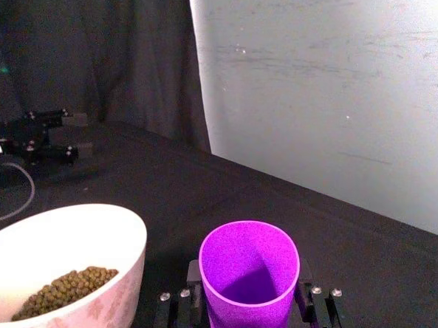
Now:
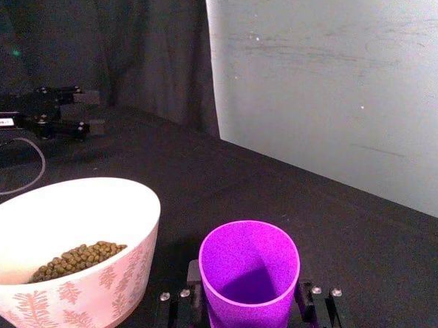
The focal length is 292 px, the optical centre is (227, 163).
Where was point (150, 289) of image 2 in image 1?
[140, 312]
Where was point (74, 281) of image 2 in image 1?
[61, 317]
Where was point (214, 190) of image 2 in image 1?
[203, 208]
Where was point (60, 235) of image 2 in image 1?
[50, 262]
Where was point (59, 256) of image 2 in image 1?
[49, 284]
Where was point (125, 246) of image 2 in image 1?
[115, 271]
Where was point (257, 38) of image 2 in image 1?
[243, 51]
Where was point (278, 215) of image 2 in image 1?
hidden
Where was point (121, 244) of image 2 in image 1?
[111, 269]
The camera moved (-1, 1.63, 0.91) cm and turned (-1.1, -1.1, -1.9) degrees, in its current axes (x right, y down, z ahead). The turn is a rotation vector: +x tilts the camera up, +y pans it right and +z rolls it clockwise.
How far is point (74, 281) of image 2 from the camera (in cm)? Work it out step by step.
Match in image 1: (61, 317)
Lens distortion: small
Without the rotation = (61, 317) rotated by (1.1, 1.1, 1.9) degrees = (65, 303)
Parallax in y = 303 − 281 = 22 px
Pixels from centre = 303 − 163 = 140 px
Depth = (focal length × move down − pixels from centre × move ahead) / parallax = (292 × 1.63 − 140 × 0.91) / 22 = (475.96 − 127.4) / 22 = 348.56 / 22 = 15.8 cm
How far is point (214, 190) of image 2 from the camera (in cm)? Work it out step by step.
Match in image 1: (203, 208)
Lens distortion: small
Without the rotation = (203, 208) rotated by (1.1, 1.1, 1.9) degrees = (207, 201)
Parallax in y = 201 − 190 = 11 px
Pixels from centre = 201 − 163 = 38 px
Depth = (focal length × move down − pixels from centre × move ahead) / parallax = (292 × 1.63 − 38 × 0.91) / 11 = (475.96 − 34.58) / 11 = 441.38 / 11 = 40.1 cm
